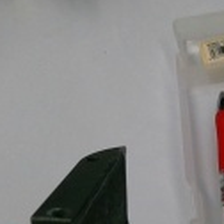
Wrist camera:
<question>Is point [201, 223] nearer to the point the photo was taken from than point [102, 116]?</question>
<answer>Yes.</answer>
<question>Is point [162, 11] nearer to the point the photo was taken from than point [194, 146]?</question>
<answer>No.</answer>
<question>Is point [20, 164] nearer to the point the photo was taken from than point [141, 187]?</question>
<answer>No.</answer>
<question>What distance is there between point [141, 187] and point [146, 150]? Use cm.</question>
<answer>Around 2.5 cm.</answer>
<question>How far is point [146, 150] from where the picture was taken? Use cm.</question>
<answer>Around 23.9 cm.</answer>
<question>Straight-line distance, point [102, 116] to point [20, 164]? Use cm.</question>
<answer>Around 6.0 cm.</answer>
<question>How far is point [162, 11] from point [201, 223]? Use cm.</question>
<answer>Around 16.6 cm.</answer>
